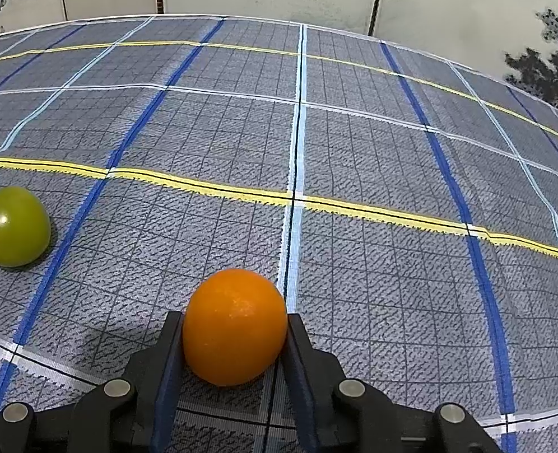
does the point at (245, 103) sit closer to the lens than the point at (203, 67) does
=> yes
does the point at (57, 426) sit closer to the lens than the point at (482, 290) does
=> yes
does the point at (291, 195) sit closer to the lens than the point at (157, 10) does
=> yes
